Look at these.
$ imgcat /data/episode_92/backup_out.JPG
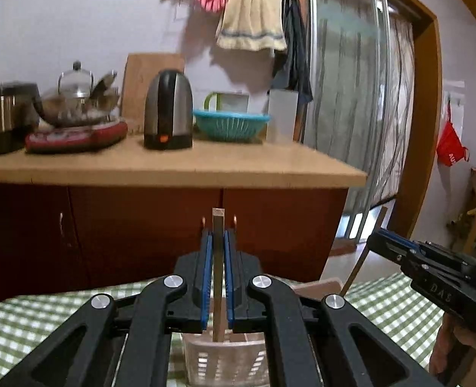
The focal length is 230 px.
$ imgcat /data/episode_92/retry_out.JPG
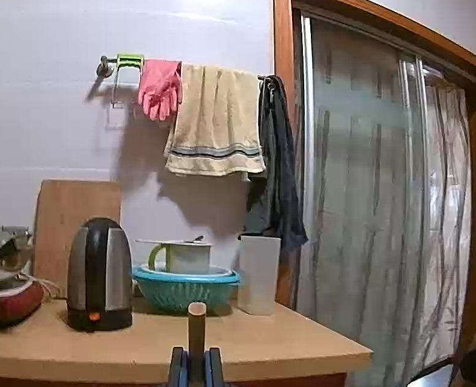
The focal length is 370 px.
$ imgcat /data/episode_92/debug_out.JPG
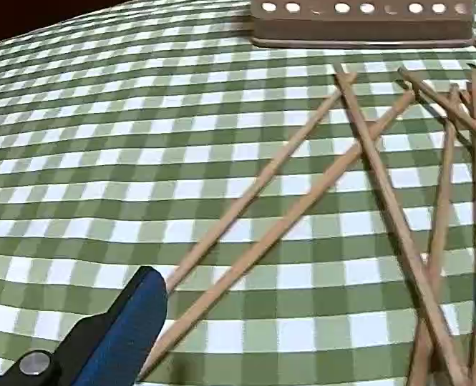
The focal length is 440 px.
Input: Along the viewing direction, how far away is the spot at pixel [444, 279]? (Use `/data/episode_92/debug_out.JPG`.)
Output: 17.4 cm
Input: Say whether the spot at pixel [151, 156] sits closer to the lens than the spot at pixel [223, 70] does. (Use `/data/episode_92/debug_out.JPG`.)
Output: yes
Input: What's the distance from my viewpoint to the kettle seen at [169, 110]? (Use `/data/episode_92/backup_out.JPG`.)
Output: 56.6 cm
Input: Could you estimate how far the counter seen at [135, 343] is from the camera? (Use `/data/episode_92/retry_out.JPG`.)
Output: 64.4 cm
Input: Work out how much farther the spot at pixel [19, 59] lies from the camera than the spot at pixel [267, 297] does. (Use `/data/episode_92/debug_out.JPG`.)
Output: 23.4 cm
